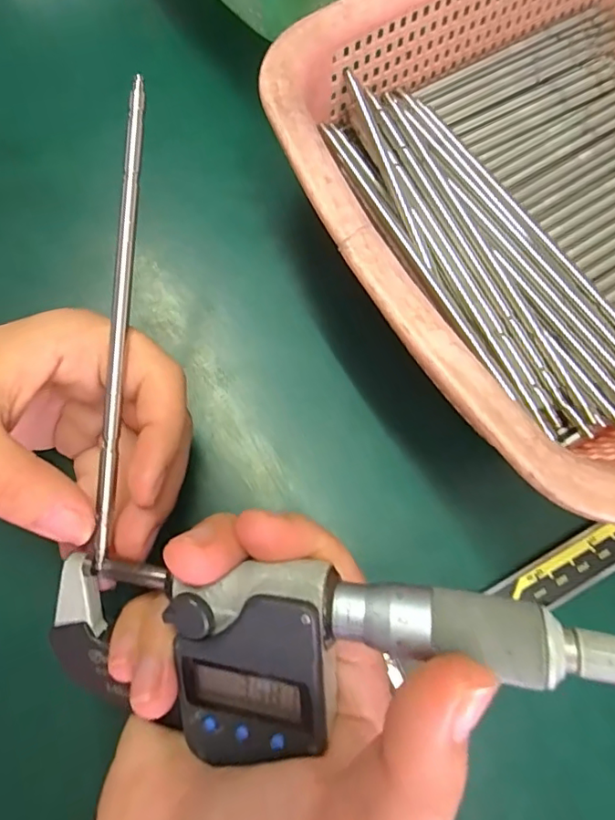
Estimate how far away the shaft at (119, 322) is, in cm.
17.9
